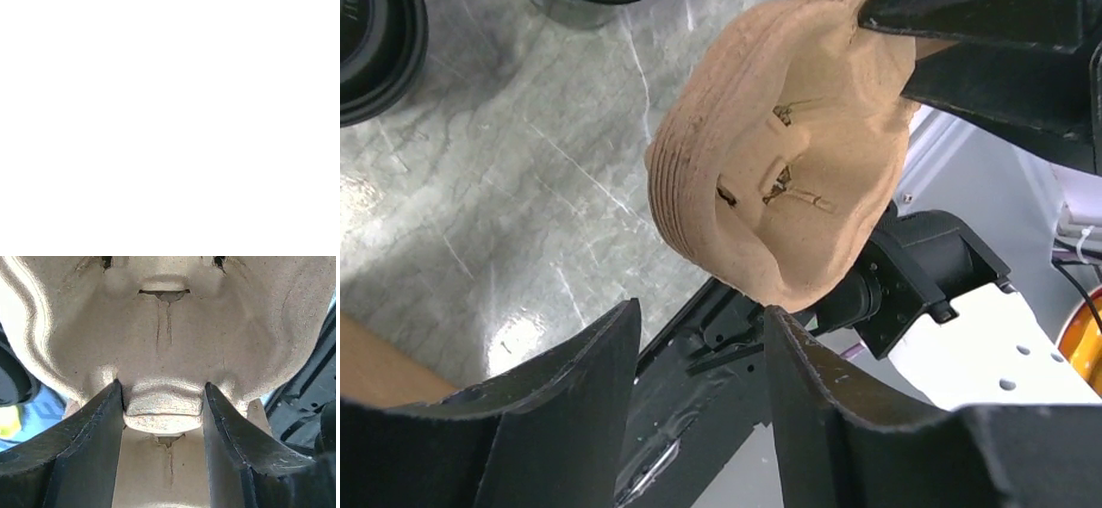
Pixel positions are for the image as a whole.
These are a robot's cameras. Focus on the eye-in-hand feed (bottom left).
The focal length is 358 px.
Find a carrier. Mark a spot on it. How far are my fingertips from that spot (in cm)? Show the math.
Where the fingertips would meet: pixel (162, 392), depth: about 14.9 cm
Carrier: pixel (159, 268), depth: about 14.7 cm
Forward = object depth - fingertip depth = 14.7 - 14.9 = -0.2 cm
Right of the fingertips: about -0.1 cm
Down from the fingertips: about -5.1 cm
Straight-line distance = sqrt(forward^2 + right^2 + down^2) = sqrt((-0.2)^2 + (-0.1)^2 + (-5.1)^2) = 5.1 cm
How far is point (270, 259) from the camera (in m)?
0.114
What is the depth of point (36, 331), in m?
0.118
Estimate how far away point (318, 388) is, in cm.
32.1
